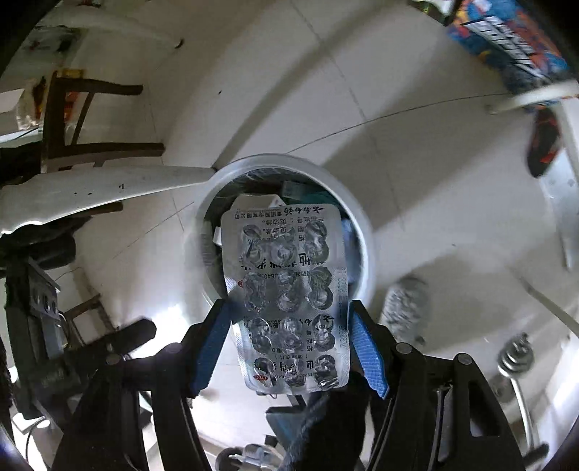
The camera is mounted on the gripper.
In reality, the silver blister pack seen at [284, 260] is 6.1 centimetres wide.
